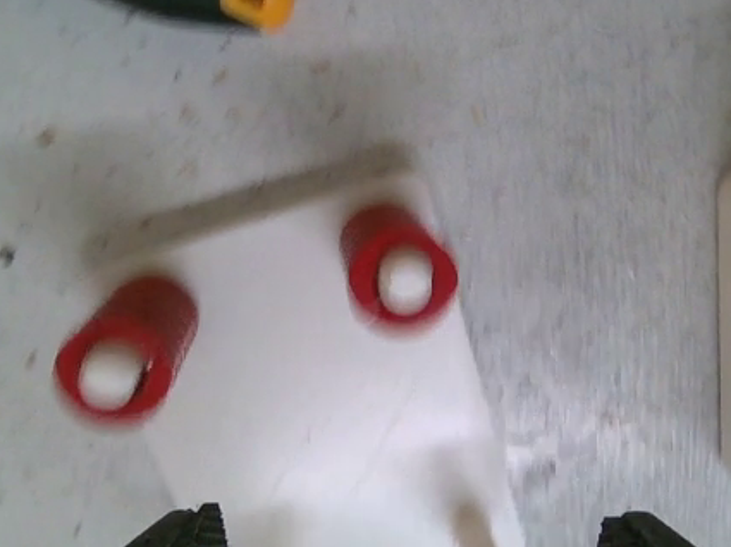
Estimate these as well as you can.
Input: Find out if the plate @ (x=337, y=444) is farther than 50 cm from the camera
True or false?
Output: False.
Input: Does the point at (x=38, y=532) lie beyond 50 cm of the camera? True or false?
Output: False.
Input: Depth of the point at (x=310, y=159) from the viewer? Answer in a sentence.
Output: It's 23.3 cm away.
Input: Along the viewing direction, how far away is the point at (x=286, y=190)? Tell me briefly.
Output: About 23.5 cm from the camera.
